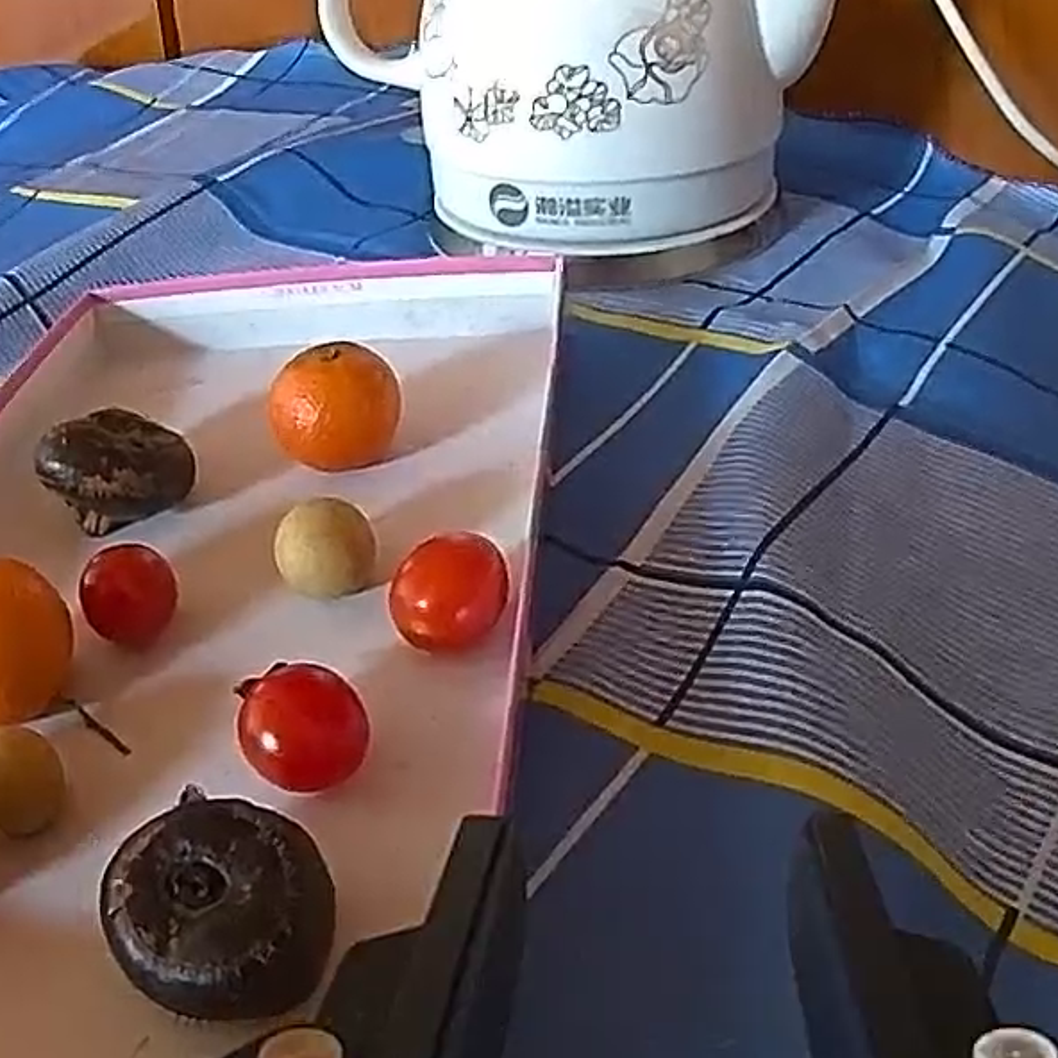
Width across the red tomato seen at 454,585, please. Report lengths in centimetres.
2.9 cm
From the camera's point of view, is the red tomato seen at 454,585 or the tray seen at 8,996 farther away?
The red tomato
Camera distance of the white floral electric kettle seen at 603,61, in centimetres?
36.6 cm
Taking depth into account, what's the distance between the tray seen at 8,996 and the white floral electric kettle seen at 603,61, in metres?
0.343 m
